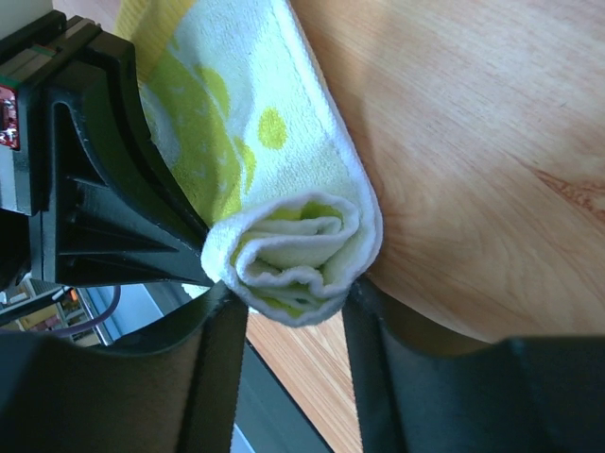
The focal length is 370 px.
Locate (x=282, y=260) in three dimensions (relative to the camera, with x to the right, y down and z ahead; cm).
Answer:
(-0.5, 1.2, 12.5)

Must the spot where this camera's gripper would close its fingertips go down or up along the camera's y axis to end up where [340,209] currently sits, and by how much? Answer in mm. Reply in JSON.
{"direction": "up", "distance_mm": 26}

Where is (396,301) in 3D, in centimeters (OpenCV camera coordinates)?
(2.8, 2.2, 10.3)

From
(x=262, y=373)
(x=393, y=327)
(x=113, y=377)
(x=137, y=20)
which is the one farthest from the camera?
(x=262, y=373)

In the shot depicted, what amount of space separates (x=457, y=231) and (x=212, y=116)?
107mm

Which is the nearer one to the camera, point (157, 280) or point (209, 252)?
point (209, 252)

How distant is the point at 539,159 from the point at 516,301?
1.59 inches

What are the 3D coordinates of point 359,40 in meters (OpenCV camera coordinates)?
(0.018, -0.055, 0.109)

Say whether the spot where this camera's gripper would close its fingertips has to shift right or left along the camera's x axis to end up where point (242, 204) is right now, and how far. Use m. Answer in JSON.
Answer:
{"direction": "left", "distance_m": 0.023}

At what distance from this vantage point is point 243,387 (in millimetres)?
283

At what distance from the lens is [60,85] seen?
10.8 centimetres

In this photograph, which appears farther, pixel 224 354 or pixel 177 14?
pixel 177 14

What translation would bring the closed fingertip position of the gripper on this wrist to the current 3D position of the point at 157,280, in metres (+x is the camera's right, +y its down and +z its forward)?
(-0.070, 0.008, 0.036)

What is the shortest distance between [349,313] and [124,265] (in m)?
0.12

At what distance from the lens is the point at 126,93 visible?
0.14 m

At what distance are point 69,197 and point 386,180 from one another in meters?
0.12

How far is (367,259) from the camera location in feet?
0.40

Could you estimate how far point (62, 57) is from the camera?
0.384ft

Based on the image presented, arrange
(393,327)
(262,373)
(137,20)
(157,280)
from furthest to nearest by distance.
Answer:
(262,373) → (157,280) → (137,20) → (393,327)

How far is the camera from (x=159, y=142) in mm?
189

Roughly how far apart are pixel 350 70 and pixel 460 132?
4.1cm

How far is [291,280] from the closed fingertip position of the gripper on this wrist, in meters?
0.03

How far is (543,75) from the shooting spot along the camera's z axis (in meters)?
0.08

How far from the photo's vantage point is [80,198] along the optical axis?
0.15 meters

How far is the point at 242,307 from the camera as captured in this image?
13.2cm

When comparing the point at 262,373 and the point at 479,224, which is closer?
the point at 479,224

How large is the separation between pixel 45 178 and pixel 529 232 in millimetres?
150
